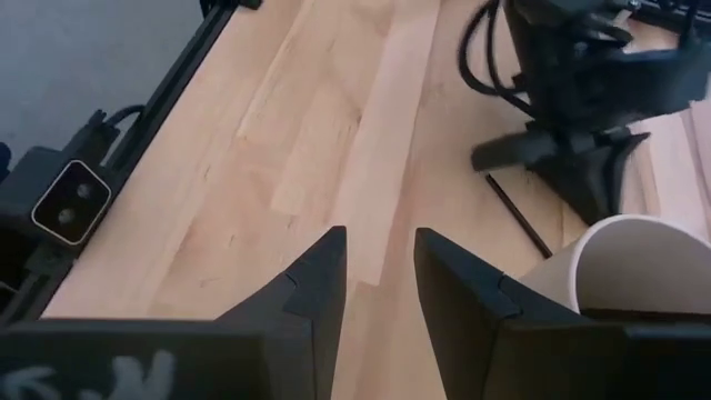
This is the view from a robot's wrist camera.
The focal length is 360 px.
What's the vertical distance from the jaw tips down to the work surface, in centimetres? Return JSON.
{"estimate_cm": 14.0}
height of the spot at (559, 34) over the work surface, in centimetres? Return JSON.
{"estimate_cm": 9.7}
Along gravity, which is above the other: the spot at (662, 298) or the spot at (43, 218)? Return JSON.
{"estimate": "spot at (662, 298)"}
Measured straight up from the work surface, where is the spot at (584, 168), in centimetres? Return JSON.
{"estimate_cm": 3.2}
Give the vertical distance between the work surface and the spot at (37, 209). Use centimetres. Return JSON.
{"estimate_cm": 4.9}
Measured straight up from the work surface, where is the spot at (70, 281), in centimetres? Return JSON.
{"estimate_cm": 0.0}
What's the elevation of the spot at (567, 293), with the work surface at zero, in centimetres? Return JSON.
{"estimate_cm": 12.0}
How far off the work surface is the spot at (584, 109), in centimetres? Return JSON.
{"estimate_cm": 7.3}
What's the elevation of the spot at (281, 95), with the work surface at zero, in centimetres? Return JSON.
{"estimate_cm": 0.0}
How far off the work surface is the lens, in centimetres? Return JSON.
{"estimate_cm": 24.3}
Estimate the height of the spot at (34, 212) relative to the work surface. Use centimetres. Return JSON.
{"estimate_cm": 5.0}
